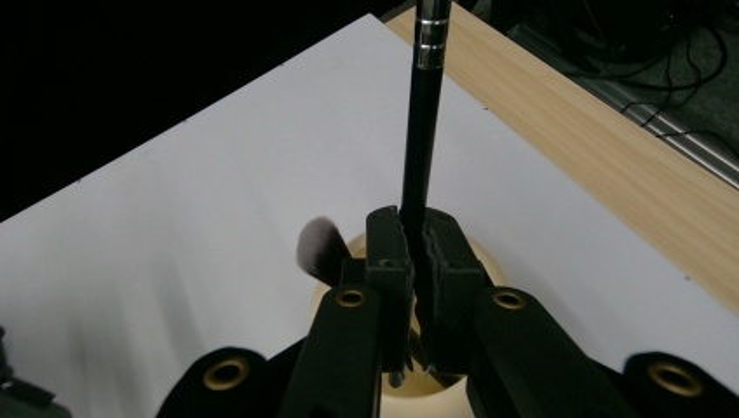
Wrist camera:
What's the front-to-back distance from the spot at pixel (530, 175) to the spot at pixel (565, 86), relative to the camera? In cm, please. Answer in a sentence.
The extra depth of the spot at pixel (565, 86) over the spot at pixel (530, 175) is 6.6 centimetres.
Say the depth of the spot at pixel (656, 28). In cm, please. Answer in a sentence.
Judging by eye, the spot at pixel (656, 28) is 110.1 centimetres from the camera.
Can you estimate how far the handle at (424, 112) is from the spot at pixel (565, 86)? In cm, please. Answer in a sentence.
In the real scene, the spot at pixel (565, 86) and the handle at (424, 112) are separated by 36.3 centimetres, point to point.
Which is the closer of the two, the handle at (424, 112) or the spot at pixel (694, 357)? Answer in a sentence.
From the camera's viewpoint, the closer of the handle at (424, 112) and the spot at pixel (694, 357) is the handle at (424, 112).
Checking: how far is the spot at pixel (539, 244) from my camera right now? In cm, please. Answer in a sentence.
The distance between the lens and the spot at pixel (539, 244) is 28.2 centimetres.
what's the gap in depth from the spot at pixel (260, 218) to the spot at pixel (469, 74)
In cm, please. Answer in a sentence.
How much farther the spot at pixel (469, 74) is than the spot at pixel (260, 218) from the camera: 6.8 centimetres.
